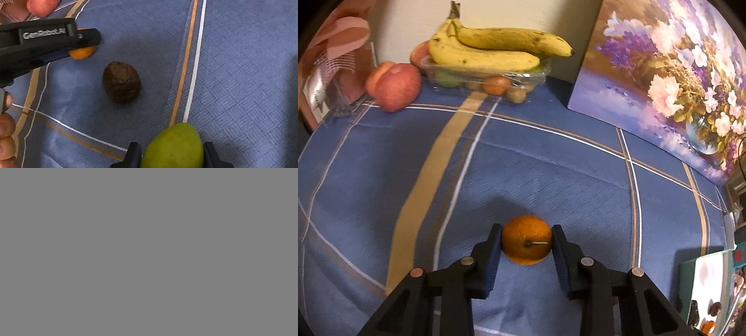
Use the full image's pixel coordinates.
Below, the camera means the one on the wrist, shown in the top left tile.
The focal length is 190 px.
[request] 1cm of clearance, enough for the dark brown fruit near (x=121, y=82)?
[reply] no
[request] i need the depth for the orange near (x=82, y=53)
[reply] The depth is 18.1cm.
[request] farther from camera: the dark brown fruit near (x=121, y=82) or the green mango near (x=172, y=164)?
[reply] My answer is the dark brown fruit.
